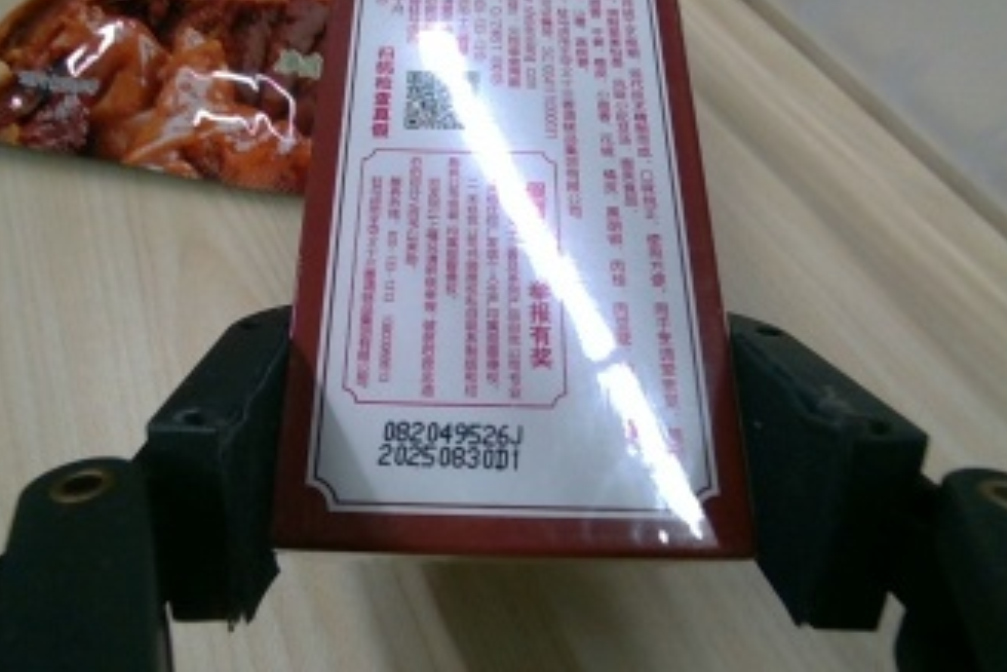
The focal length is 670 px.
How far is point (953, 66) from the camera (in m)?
0.145
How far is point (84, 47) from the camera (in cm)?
18.5
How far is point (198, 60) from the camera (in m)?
0.178
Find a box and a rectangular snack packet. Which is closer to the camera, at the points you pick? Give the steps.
Box: at (512, 408), depth ≈ 7.4 cm
Rectangular snack packet: at (146, 69), depth ≈ 18.0 cm
Comparison: 7.4 < 18.0
Closer to the camera: box
